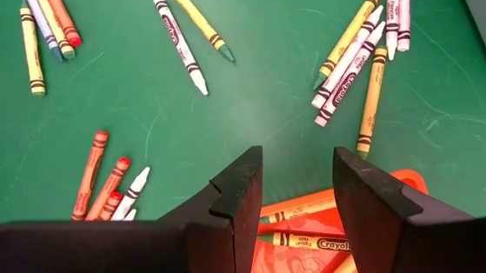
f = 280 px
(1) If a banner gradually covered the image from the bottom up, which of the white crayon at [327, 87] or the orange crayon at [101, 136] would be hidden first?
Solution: the orange crayon
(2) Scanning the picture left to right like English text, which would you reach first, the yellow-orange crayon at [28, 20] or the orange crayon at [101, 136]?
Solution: the yellow-orange crayon
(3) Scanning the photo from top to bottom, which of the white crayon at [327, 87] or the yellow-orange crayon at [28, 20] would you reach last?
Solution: the white crayon
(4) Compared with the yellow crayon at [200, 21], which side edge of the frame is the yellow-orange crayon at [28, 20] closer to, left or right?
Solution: left
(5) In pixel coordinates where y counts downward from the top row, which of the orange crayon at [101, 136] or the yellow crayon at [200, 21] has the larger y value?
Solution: the orange crayon
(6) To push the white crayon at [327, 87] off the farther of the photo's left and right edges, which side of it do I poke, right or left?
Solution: right
